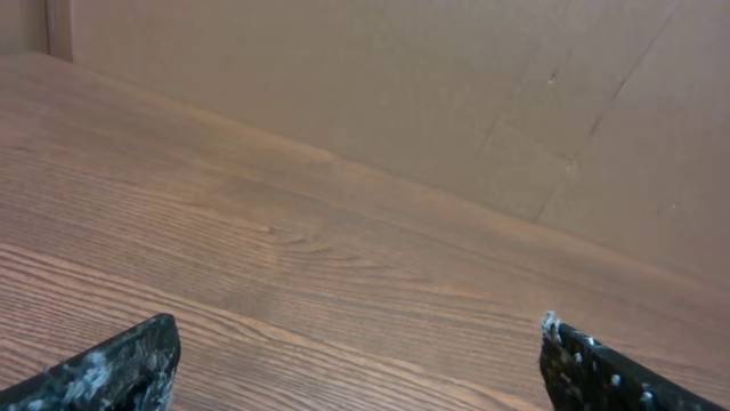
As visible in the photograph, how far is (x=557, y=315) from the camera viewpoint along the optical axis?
43.0 centimetres

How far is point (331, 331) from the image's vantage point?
12.17 inches

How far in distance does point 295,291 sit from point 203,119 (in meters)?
0.370

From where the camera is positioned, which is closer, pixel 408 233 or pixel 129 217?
pixel 129 217

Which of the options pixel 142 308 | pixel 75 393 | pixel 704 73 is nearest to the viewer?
pixel 75 393

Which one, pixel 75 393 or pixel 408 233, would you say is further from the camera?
pixel 408 233

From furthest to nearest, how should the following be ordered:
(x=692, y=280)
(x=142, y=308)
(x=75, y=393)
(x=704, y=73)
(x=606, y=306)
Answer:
1. (x=692, y=280)
2. (x=704, y=73)
3. (x=606, y=306)
4. (x=142, y=308)
5. (x=75, y=393)

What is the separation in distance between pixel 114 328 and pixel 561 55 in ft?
2.003

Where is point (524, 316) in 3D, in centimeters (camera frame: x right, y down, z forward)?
(17.4, 12.2, 40.7)

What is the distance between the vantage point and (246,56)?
1.870ft

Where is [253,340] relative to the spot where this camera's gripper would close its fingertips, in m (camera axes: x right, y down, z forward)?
(-0.084, 0.068, 0.183)

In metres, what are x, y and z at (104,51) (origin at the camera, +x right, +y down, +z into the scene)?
(-0.419, -0.247, 0.588)

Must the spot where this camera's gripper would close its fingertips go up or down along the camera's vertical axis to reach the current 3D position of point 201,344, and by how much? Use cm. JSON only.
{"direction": "down", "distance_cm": 6.5}

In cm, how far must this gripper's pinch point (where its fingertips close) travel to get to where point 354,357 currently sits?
21.7

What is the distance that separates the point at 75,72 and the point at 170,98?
0.139m

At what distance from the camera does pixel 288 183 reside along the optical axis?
0.492 metres

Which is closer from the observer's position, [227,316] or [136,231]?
[227,316]

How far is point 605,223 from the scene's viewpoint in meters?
0.642

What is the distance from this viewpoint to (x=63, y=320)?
0.245 m

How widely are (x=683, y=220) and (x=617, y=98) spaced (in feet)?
0.857

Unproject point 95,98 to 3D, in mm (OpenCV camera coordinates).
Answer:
(-382, -151, 517)

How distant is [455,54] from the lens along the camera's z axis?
54.1 cm

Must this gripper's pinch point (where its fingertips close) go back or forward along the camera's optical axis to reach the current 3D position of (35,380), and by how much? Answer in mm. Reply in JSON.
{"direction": "back", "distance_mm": 36}

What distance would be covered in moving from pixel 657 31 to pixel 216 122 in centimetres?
64.8

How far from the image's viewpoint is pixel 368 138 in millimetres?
611

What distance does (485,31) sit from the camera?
1.720 feet

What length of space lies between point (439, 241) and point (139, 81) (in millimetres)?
544
